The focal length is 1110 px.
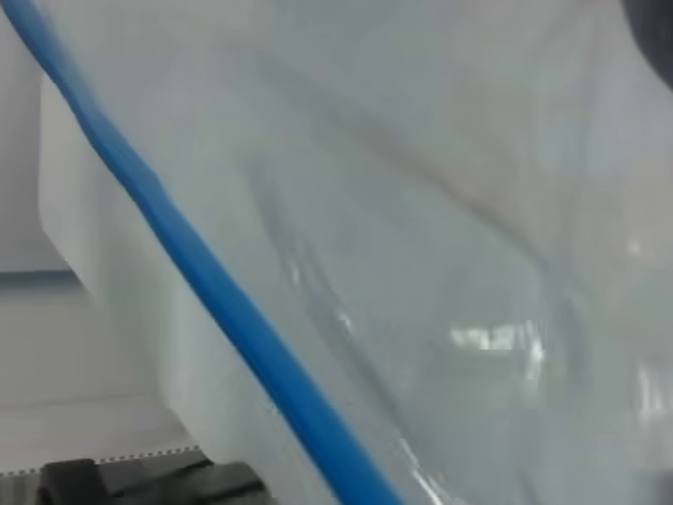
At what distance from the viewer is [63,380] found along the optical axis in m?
1.487

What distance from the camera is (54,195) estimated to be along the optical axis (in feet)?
2.968

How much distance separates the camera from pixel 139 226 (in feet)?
2.294

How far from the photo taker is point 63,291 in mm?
1426

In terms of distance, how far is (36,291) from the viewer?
4.626ft

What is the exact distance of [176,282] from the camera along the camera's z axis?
63.4 centimetres

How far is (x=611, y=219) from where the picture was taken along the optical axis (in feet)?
0.953

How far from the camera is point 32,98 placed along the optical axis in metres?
0.930

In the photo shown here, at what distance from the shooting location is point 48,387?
1483 mm
